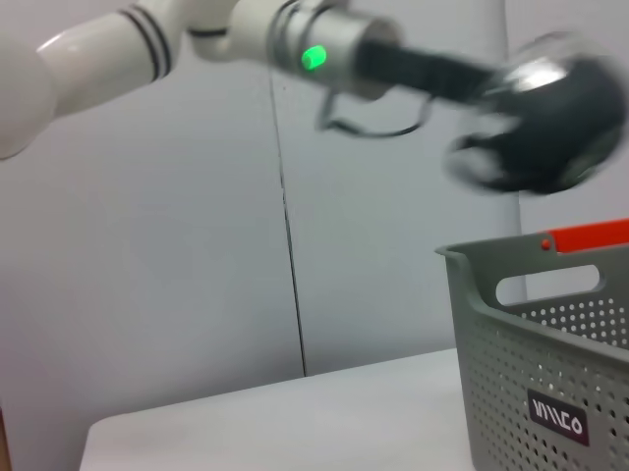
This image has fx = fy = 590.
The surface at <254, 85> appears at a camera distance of 83 cm.
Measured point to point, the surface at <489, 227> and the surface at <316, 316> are 30 cm apart.
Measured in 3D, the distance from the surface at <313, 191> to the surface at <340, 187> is 4 cm.
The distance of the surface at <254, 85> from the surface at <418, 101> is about 24 cm.
